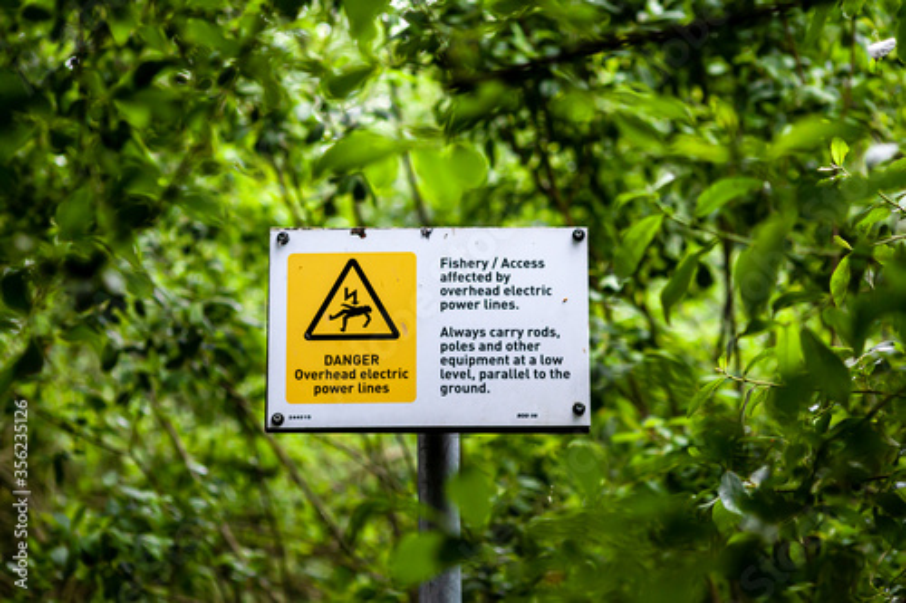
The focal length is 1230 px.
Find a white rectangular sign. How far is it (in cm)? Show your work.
Pixel: (428, 330)
Edge pixels: (269, 330), (587, 326)
Span in pixels = sqrt((587 - 269)^2 + (330 - 326)^2) = 318 px
Real span ≈ 33.4 cm
Distance from the camera = focal length * real span / span in pixels = 1230 * 33.4 / 318 = 129.2 cm
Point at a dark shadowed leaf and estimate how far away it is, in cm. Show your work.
Pixel: (825, 366)
Edge pixels: (801, 330), (845, 399)
Span in pixels = sqrt((845 - 801)^2 + (399 - 330)^2) = 82 px
Real span ≈ 6.4 cm
Distance from the camera = focal length * real span / span in pixels = 1230 * 6.4 / 82 = 96.0 cm
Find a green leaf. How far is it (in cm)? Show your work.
Pixel: (760, 265)
Edge pixels: (747, 314), (776, 216)
Span in pixels = sqrt((776 - 747)^2 + (314 - 216)^2) = 102 px
Real span ≈ 7.5 cm
Distance from the camera = focal length * real span / span in pixels = 1230 * 7.5 / 102 = 90.4 cm
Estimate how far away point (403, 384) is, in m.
1.278
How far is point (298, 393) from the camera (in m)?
1.278
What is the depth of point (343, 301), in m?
1.289
